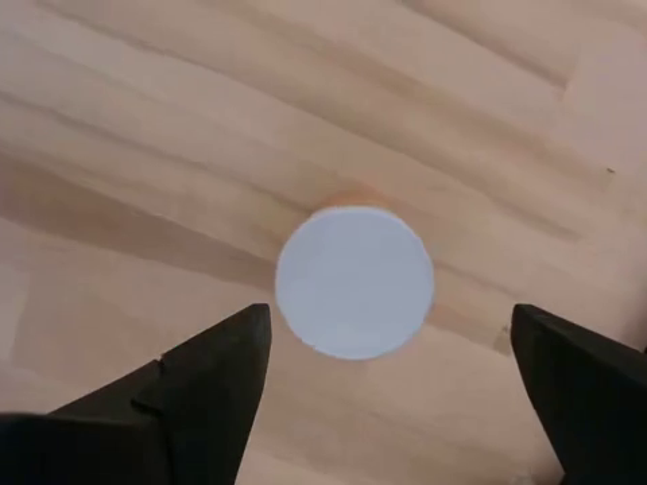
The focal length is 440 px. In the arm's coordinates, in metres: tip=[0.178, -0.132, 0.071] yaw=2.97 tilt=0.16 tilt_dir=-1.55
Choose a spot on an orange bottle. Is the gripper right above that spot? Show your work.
Orange bottle: at (355, 280)
Going straight down, the gripper lands at: (393, 300)
Error right in the image ≈ -0.011 m
Error up in the image ≈ 0.005 m
Image right, in the arm's axes = (cos(yaw), sin(yaw)) = (cos(2.97), sin(2.97)) = (-0.985, 0.171)
Image up, in the arm's axes = (-sin(yaw), cos(yaw)) = (-0.171, -0.985)
Move = error right × image right + error up × image up = -0.011 × (-0.985, 0.171) + 0.005 × (-0.171, -0.985) = (0.010, -0.007) m
Goal = tip + move = (0.178, -0.132) + (0.010, -0.007) = (0.188, -0.139) m
Length of the move = √(0.010² + (-0.007)²) = 0.012 m
Lined up (within 0.02 m)? 0.012 < 0.02, so yes
